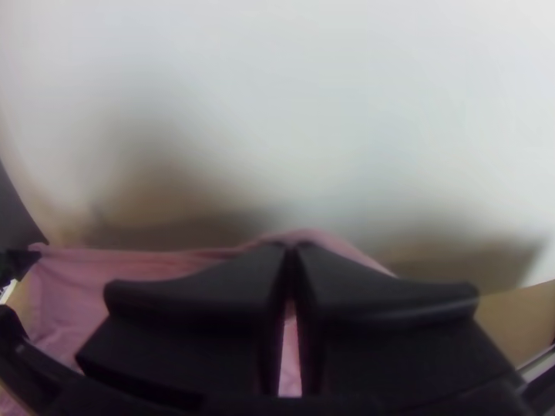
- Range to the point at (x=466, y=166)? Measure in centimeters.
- Depth: 25.8 centimeters.
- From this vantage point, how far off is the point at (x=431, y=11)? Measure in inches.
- Depth: 6.6 inches.
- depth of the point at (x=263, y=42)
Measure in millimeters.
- The depth is 236 millimeters.
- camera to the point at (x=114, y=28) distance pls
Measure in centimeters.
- 25.3 centimeters, roughly.
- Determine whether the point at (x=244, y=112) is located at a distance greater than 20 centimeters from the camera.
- yes
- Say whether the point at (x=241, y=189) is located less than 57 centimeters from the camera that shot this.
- yes
